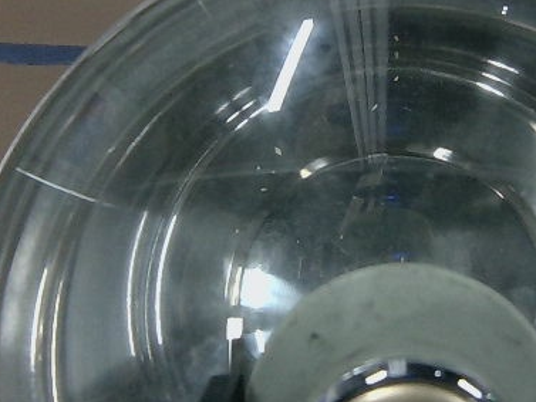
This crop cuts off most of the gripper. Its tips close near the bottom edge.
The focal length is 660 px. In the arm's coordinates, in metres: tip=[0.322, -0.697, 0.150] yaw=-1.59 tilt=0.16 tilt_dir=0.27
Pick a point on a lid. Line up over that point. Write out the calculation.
Lid: at (519, 58)
Where the gripper would land: (407, 400)
Gap right in the image: about 0.037 m
Gap up in the image: about 0.090 m
Image right, in the arm's axes = (cos(yaw), sin(yaw)) = (cos(-1.59), sin(-1.59)) = (-0.019, -1.000)
Image up, in the arm's axes = (-sin(yaw), cos(yaw)) = (1.000, -0.019)
Move = gap right * image right + gap up * image up = 0.037 * (-0.019, -1.000) + 0.090 * (1.000, -0.019) = (0.089, -0.039) m
New position = tip + move = (0.322, -0.697) + (0.089, -0.039) = (0.411, -0.736) m
Distance to move = sqrt(0.089^2 + (-0.039)^2) = 0.097 m
Lined up before moving (within 0.02 m)? 0.097 >= 0.02, so no
